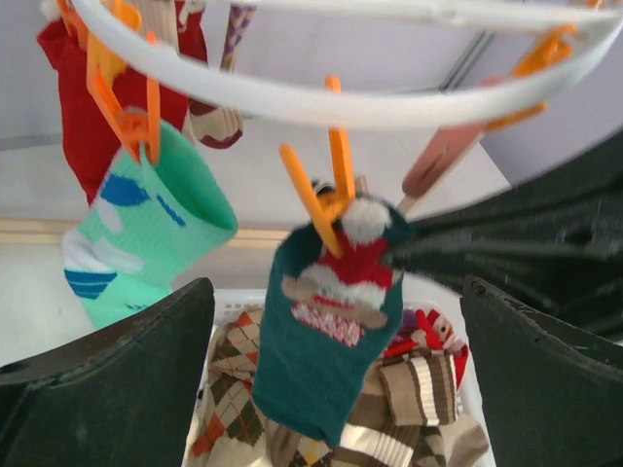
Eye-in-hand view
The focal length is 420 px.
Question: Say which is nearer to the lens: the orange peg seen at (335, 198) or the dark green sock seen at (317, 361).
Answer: the orange peg

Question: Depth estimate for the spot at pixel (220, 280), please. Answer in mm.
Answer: 596mm

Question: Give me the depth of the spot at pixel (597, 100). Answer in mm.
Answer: 753mm

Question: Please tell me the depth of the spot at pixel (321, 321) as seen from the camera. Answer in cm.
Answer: 21.6cm

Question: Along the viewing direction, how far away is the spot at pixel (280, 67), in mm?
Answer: 750mm

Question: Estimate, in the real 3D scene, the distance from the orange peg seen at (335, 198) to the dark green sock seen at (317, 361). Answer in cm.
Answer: 10.4cm

